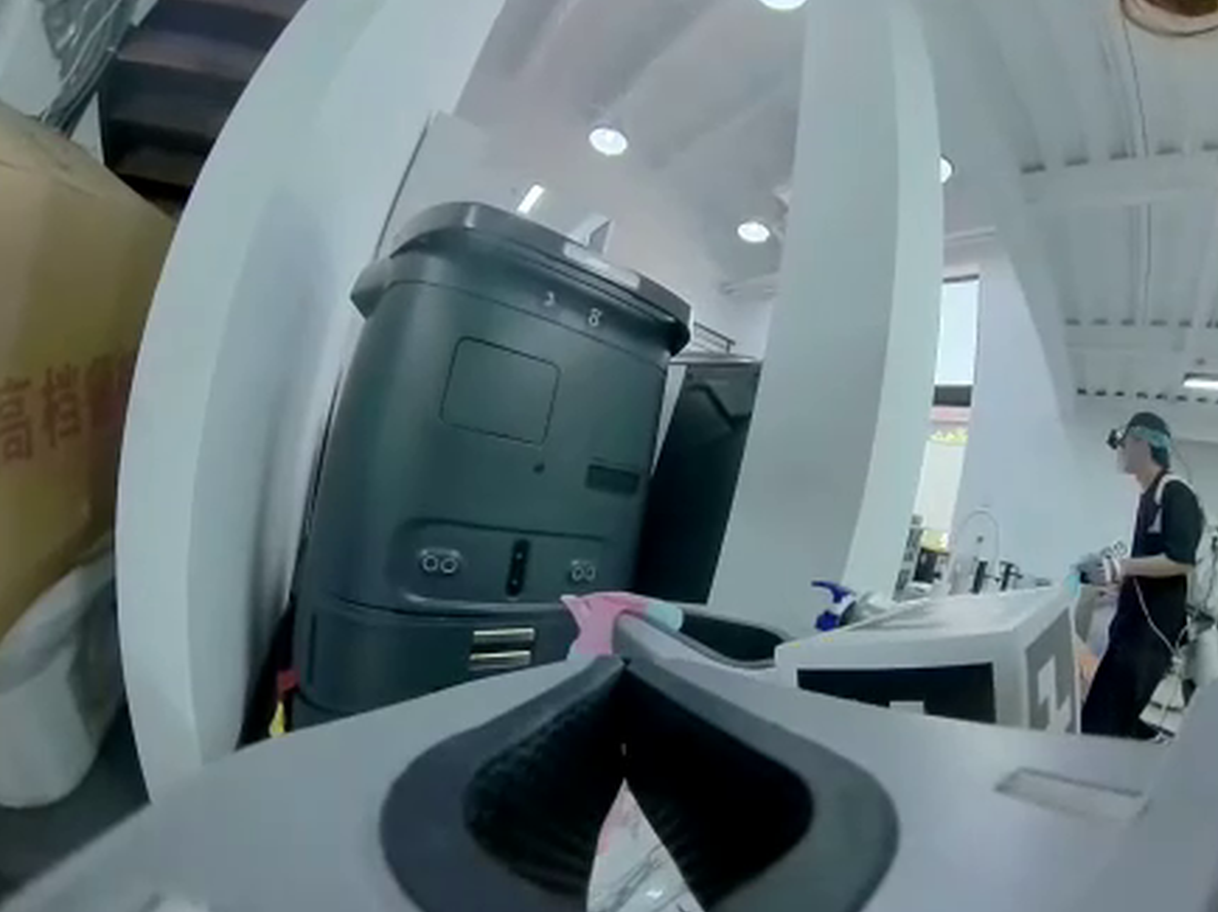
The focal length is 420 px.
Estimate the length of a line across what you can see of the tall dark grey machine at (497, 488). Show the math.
Real span ≈ 52.1 cm
Opposite edges: (322, 450), (640, 519)
Apparent span = √((640 - 322)² + (519 - 450)²) = 325 px
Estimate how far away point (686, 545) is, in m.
0.99
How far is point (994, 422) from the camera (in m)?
4.11
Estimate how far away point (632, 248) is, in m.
6.12
